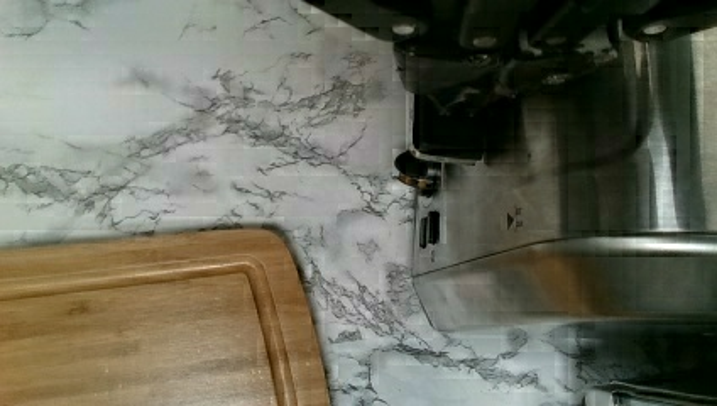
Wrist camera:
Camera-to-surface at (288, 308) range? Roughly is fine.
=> Roughly 11 inches from the viewpoint.
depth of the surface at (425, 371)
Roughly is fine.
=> Maybe 12 inches.
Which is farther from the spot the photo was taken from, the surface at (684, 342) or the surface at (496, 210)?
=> The more distant is the surface at (684, 342).
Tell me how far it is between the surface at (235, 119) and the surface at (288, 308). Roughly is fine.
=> Best guess: 5 inches.
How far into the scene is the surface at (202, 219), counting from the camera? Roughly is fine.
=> I'd estimate 12 inches.
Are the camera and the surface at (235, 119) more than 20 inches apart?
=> No
